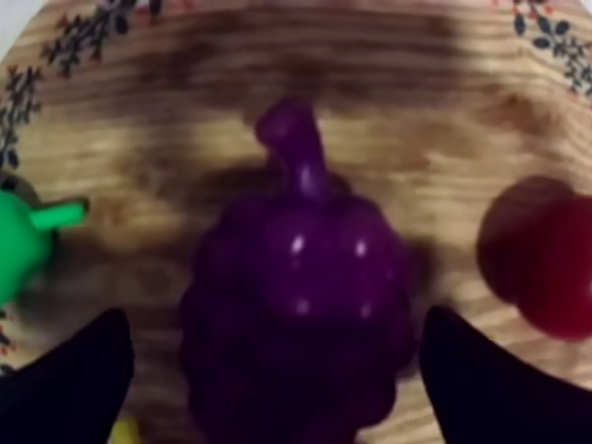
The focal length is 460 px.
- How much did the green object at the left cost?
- I can't tell what the green object cost from the photo.
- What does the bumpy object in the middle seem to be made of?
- It seems to be made of shiny plastic.
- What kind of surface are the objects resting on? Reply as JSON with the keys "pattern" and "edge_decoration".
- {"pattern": "wood grain", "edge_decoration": "dark leafy sprigs with small red details"}
- Tell me how far into the scene the point at (18, 97) sits, measured from the camera. [centimetres]
- Its depth is about 13.9cm.
- distance camera the point at (93, 172)
[centimetres]
- It's roughly 14.8cm from the lens.
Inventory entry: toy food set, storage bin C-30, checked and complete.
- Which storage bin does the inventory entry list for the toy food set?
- The entry lists storage bin C-30.
- Tell me the distance from the camera to the grapes near (292, 273). [centimetres]
- Its depth is about 10.7cm.
